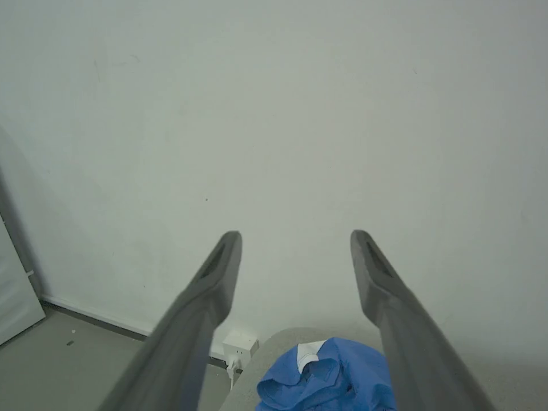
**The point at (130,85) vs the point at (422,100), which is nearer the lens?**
point at (422,100)

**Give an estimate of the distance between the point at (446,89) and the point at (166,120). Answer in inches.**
22.2

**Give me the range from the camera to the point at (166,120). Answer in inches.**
26.0

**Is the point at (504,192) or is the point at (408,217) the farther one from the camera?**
point at (408,217)

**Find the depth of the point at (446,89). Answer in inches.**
16.0

